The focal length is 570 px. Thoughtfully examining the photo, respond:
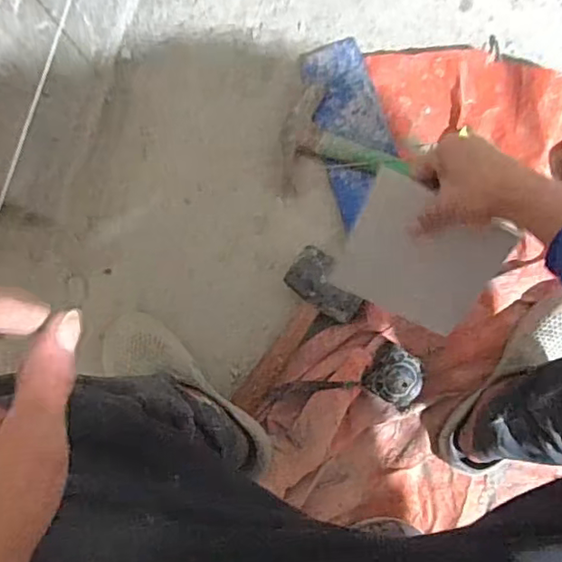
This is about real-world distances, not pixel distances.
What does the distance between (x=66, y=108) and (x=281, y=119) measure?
25.3 centimetres

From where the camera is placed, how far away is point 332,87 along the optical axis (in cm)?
78.6

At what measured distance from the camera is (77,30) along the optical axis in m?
0.697

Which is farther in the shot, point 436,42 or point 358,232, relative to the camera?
point 436,42

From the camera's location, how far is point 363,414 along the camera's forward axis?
2.440ft

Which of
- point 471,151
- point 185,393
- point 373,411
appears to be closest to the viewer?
point 471,151

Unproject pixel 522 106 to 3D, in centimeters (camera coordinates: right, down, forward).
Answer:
(30.2, -20.5, 75.4)

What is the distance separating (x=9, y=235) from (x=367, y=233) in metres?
0.477

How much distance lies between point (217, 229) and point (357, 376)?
10.61 inches

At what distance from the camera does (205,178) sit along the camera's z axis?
796 millimetres

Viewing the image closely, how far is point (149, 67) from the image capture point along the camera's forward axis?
793 mm

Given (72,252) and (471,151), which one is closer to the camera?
(471,151)

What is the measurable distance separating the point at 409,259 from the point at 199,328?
0.987 feet

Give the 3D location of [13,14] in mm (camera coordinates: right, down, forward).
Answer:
(-239, -228, 591)

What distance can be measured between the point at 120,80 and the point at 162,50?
0.064m

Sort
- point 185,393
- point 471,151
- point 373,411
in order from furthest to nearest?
point 373,411 → point 185,393 → point 471,151

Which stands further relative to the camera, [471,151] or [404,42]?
[404,42]

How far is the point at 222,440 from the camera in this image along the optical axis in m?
0.608

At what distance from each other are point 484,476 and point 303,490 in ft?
0.821

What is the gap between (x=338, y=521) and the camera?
2.372ft

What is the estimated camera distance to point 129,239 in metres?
0.799

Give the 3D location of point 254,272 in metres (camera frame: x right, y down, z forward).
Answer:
(-0.033, -0.002, 0.782)

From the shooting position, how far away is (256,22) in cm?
81.0
